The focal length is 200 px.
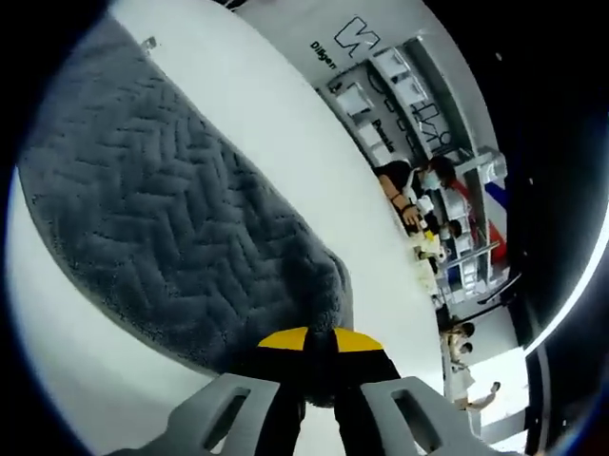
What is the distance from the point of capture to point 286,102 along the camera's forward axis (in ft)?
1.132

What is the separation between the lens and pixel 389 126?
2.146m

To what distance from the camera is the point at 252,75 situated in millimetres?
271

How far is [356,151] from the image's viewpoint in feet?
2.493

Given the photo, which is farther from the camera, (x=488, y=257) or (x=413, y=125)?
(x=488, y=257)

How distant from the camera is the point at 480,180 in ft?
5.723

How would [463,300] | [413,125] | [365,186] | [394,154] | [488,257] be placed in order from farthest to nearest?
1. [463,300]
2. [488,257]
3. [394,154]
4. [413,125]
5. [365,186]

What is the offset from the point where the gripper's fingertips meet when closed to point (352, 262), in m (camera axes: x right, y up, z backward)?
(0.041, 0.019, -0.159)

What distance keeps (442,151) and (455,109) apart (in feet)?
2.736

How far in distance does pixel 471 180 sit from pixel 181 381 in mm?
3081

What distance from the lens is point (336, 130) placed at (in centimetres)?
61.5

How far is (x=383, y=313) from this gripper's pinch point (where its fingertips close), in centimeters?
22.6

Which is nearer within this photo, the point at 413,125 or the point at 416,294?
the point at 416,294

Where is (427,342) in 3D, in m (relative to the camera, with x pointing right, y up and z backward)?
(0.416, -0.394, -0.597)

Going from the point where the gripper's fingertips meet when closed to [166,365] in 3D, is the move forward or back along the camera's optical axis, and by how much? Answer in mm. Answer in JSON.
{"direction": "back", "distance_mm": 65}

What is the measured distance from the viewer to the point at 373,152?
74.65 inches

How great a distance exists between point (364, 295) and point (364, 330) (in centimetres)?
5.5

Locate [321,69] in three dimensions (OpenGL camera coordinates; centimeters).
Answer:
(5.4, 200.2, -178.0)

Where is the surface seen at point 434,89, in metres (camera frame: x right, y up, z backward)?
(1.388, 1.747, -1.582)

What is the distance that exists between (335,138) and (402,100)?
150.3 cm

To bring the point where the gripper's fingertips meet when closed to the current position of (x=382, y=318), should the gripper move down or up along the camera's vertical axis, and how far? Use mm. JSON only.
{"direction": "down", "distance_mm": 80}

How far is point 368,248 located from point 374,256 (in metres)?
0.025

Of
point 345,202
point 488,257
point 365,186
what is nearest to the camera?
point 345,202

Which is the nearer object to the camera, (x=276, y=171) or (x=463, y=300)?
(x=276, y=171)

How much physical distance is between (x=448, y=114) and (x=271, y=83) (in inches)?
96.60

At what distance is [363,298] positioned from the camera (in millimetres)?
274

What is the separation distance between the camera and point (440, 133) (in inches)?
80.13
